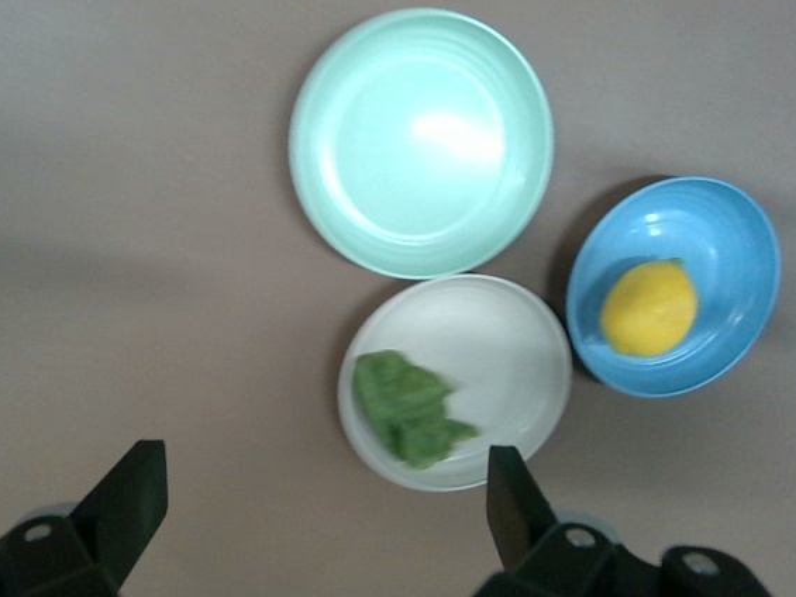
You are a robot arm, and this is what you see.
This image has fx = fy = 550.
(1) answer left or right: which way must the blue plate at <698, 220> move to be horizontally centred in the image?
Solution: left
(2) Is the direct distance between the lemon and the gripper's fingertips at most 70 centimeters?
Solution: yep
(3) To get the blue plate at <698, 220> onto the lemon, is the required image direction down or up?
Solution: down
